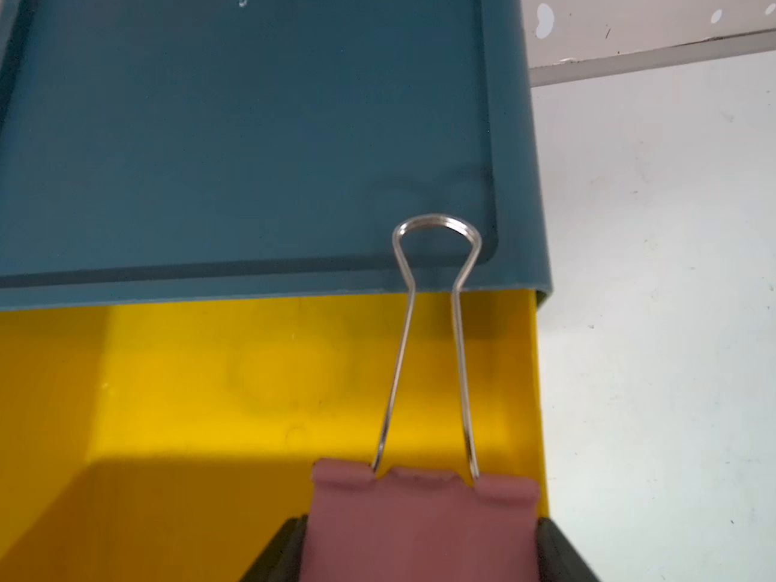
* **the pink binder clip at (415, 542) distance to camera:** 3.4 inches
